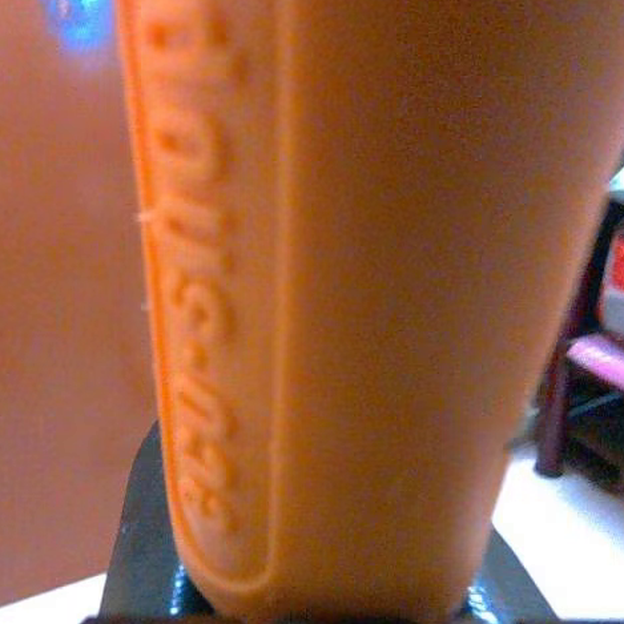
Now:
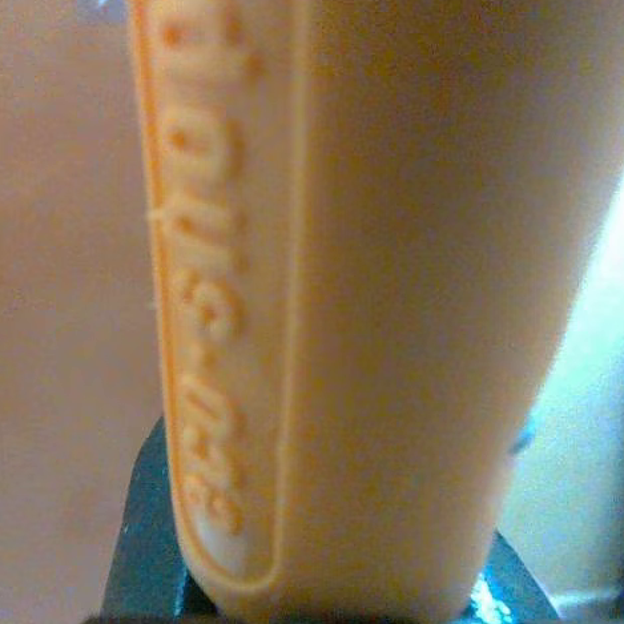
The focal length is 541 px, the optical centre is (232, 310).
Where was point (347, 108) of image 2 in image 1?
moved
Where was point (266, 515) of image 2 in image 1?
moved
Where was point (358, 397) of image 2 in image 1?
moved
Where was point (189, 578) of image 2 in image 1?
moved
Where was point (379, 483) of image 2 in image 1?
moved
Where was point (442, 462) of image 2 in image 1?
moved
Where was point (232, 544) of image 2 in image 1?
moved
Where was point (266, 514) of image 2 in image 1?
moved
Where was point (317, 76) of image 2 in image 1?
moved
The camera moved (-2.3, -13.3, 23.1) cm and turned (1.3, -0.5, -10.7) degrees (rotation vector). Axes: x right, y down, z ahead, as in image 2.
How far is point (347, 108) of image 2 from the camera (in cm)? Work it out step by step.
In image 1: it moved, so can't triangulate
Depth ~ 4.2 cm
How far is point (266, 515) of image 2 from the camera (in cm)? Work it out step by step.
In image 1: it moved, so can't triangulate
Depth ~ 6.1 cm
